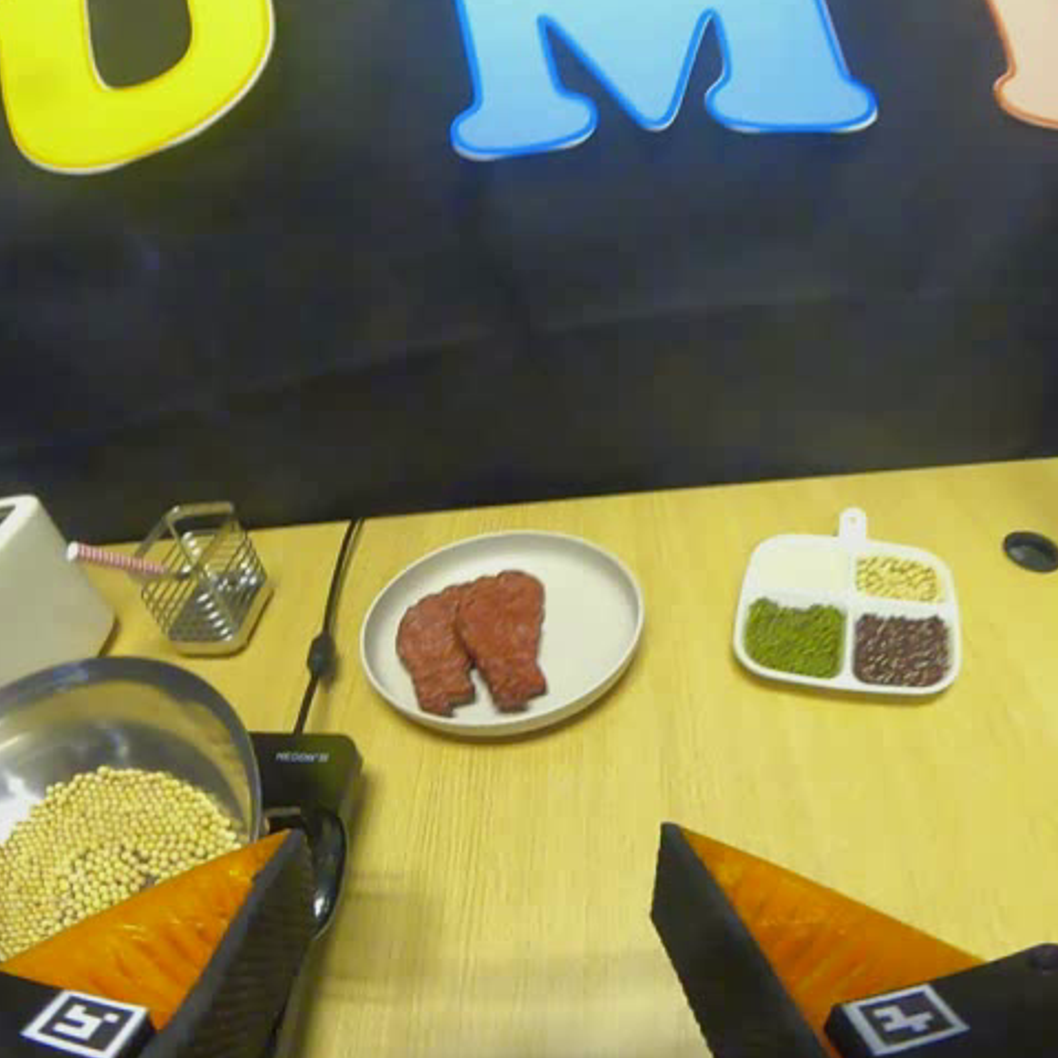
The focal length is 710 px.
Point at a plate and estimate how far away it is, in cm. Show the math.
Location: (590, 586)
Endpoints: (361, 633), (639, 633)
Size in pixels = 639 - 361 = 278 px
Real size: about 20.4 cm
Depth = focal length * real size / size in pixels = 710 * 20.4 / 278 = 52.1 cm
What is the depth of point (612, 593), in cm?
52.4
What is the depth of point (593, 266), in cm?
53.7
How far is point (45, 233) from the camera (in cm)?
52.5
